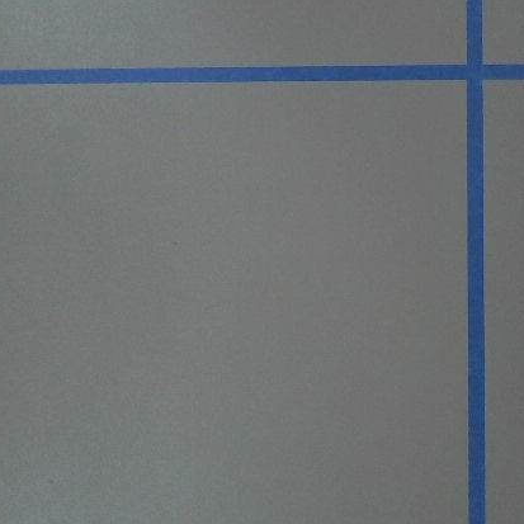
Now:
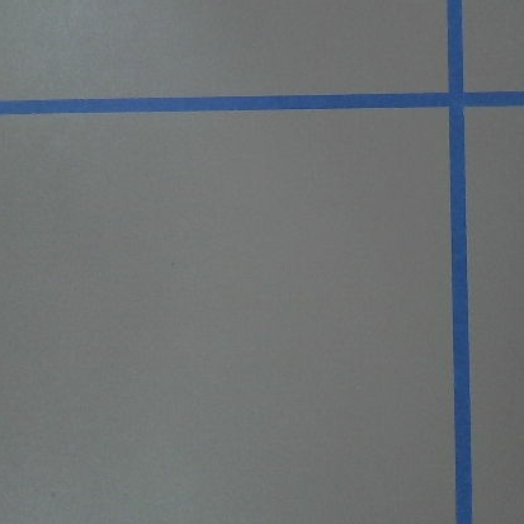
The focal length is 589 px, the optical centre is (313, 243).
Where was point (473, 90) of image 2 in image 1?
[493, 62]
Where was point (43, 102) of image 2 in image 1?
[40, 71]
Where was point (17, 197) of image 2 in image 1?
[12, 171]
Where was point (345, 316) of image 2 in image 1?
[357, 298]
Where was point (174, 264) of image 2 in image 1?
[178, 243]
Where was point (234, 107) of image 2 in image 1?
[241, 78]
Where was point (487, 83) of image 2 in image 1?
[507, 55]
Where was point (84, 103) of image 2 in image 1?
[83, 73]
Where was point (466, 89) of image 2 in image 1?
[485, 61]
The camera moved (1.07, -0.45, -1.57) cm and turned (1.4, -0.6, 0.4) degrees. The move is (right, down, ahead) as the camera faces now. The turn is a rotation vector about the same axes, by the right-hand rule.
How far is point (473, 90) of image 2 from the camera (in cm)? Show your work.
Match in image 1: (493, 62)
Lens distortion: small
Without the rotation = (493, 62) rotated by (-1.4, 0.6, -0.4) degrees = (497, 76)
Disparity in x = 497 − 473 = 24 px
Pixels from centre = 497 − 313 = 184 px
Depth = (focal length × move right − pixels from centre × move ahead) ÷ disparity = (589 × 1.07 − 184 × (-1.57)) ÷ 24 = (630.23 − (-288.88)) ÷ 24 = 919.11 ÷ 24 = 38.3 cm
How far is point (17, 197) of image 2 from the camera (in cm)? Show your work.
Match in image 1: (12, 171)
Lens distortion: small
Without the rotation = (12, 171) rotated by (-1.4, 0.6, -0.4) degrees = (20, 188)
Disparity in y = 188 − 197 = -9 px, too small to triangulate
Estimated depth ≈ 39.9 cm
